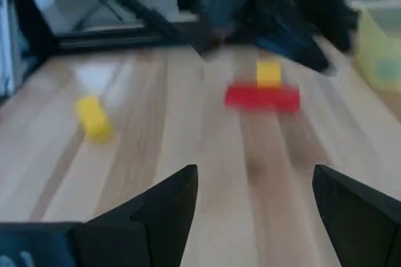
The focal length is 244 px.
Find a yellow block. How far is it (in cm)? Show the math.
Pixel: (268, 72)
Endpoints: (256, 73), (280, 73)
Apparent size = 280 - 256 = 24 px
Real size: about 3.1 cm
Depth = focal length * real size / apparent size = 244 * 3.1 / 24 = 31.5 cm
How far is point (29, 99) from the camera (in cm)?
33.8
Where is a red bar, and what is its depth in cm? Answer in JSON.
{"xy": [262, 97], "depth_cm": 29.2}
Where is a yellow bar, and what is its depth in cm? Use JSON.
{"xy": [93, 117], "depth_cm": 27.8}
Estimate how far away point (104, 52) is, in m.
0.435
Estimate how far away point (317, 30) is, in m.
0.229
